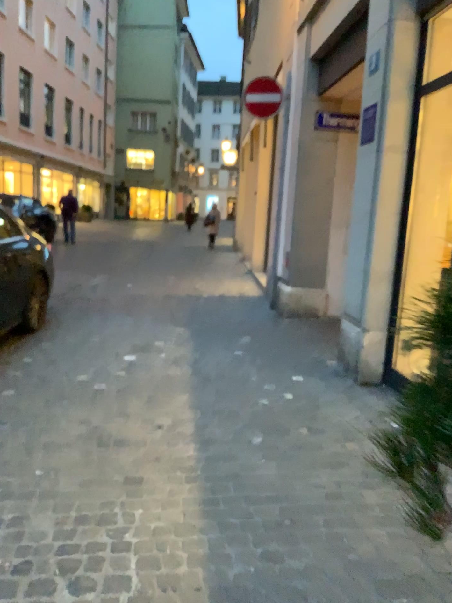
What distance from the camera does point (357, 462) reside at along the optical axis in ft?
9.00

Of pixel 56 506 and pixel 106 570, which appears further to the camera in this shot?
pixel 56 506

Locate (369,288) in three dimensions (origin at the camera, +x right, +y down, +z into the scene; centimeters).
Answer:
(110, -10, 394)

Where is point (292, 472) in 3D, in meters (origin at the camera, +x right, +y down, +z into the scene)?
(0.34, 0.86, 2.59)

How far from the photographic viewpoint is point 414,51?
3617mm

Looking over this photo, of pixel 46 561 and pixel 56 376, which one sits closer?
pixel 46 561

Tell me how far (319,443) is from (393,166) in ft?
6.78

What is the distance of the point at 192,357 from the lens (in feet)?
14.5

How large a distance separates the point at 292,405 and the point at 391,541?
144 cm

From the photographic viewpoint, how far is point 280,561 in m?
1.94

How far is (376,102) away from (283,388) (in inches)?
87.0

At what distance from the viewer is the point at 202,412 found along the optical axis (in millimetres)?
3294

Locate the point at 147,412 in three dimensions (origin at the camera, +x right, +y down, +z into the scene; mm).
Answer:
(-500, 706, 3263)

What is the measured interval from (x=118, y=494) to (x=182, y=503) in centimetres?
30

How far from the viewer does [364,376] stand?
3.72 meters

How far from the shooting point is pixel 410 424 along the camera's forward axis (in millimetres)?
691

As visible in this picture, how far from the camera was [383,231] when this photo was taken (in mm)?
3798

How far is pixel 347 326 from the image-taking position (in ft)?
14.4

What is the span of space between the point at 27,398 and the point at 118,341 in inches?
56.3

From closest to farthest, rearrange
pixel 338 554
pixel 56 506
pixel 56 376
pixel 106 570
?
pixel 106 570 < pixel 338 554 < pixel 56 506 < pixel 56 376

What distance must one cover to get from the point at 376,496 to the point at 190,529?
2.90ft

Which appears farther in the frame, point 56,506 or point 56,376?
point 56,376

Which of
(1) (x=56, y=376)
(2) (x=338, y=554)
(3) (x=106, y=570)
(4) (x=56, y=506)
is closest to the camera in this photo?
(3) (x=106, y=570)
